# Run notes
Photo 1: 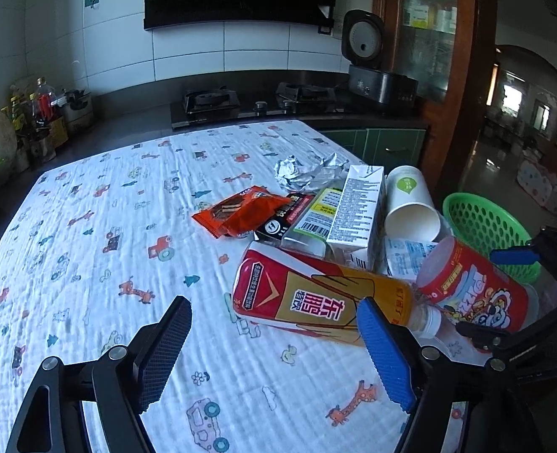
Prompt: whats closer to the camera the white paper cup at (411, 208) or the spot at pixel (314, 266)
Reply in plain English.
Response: The spot at pixel (314, 266) is in front.

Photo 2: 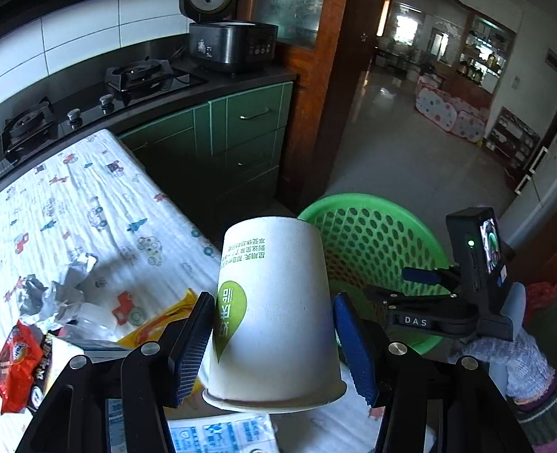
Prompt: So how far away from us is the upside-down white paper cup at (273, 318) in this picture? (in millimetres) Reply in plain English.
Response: 95 mm from the camera.

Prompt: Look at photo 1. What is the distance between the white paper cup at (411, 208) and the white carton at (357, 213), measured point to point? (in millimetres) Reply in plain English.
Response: ~63 mm

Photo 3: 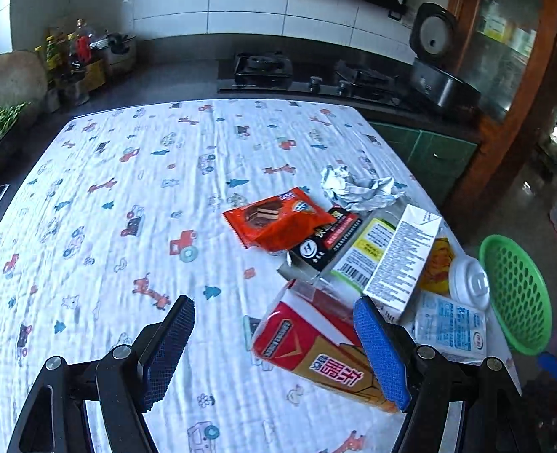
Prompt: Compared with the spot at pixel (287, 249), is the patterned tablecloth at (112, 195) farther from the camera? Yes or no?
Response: yes

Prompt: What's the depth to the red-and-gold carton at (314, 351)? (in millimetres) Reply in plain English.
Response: It's about 169 mm away.

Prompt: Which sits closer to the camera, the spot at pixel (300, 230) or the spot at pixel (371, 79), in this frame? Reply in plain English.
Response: The closer one is the spot at pixel (300, 230).

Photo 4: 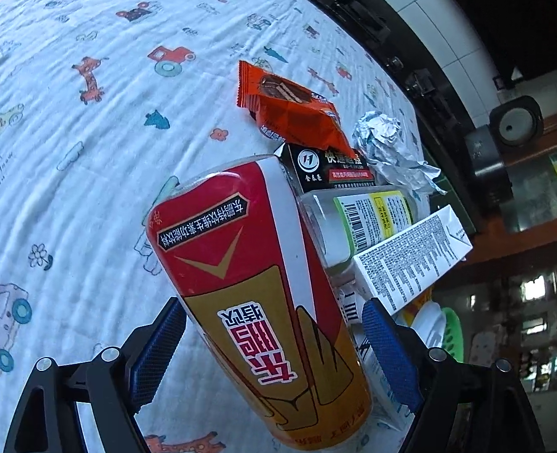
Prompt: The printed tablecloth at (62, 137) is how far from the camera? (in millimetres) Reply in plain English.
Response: Close to 107 mm.

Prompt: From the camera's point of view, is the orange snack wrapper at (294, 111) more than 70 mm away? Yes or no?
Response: yes

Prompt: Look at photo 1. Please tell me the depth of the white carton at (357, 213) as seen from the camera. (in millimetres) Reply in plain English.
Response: Around 247 mm.

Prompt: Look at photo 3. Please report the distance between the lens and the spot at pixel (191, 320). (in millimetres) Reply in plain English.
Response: Somewhere near 108 mm.

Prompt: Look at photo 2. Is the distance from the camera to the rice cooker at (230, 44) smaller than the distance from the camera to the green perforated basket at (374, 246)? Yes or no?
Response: no

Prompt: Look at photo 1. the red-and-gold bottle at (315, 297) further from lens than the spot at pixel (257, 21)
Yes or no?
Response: no

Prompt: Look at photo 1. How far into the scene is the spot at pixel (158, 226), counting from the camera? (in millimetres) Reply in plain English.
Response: Around 335 mm.

